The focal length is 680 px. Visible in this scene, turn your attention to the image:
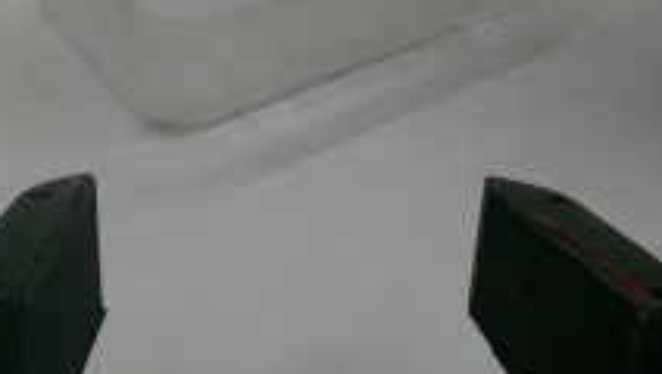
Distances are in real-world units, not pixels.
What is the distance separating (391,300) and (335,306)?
0.058ft

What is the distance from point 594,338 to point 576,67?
0.256 metres

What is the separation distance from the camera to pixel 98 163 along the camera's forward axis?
0.759ft

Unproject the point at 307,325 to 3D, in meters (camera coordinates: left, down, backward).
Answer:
(0.007, 0.040, -0.199)

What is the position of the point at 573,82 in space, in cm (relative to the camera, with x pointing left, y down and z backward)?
(-10.0, -4.4, -30.6)

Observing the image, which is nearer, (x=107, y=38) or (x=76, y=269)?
(x=76, y=269)

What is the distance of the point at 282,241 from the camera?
0.721ft

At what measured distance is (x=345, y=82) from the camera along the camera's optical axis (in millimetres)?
283

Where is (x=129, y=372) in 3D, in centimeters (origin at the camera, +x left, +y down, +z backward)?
(5.5, 5.1, -17.9)

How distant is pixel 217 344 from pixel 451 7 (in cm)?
18.5

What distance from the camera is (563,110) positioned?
11.45 inches

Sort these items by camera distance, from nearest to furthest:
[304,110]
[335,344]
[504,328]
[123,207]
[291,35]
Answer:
1. [504,328]
2. [335,344]
3. [123,207]
4. [291,35]
5. [304,110]

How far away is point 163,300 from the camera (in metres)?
0.197

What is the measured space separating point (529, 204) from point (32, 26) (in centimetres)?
25.4

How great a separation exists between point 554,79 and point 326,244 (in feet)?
0.466

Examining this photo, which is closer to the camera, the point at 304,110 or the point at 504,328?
the point at 504,328

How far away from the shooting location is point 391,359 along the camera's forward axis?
0.196 meters

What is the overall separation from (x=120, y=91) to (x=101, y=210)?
0.187 ft

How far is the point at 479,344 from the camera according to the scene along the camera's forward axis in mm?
204

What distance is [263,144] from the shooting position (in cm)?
25.1

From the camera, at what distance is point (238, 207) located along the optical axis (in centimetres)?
22.7

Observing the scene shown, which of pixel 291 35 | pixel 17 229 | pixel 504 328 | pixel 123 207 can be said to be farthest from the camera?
pixel 291 35

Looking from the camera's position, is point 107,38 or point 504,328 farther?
point 107,38
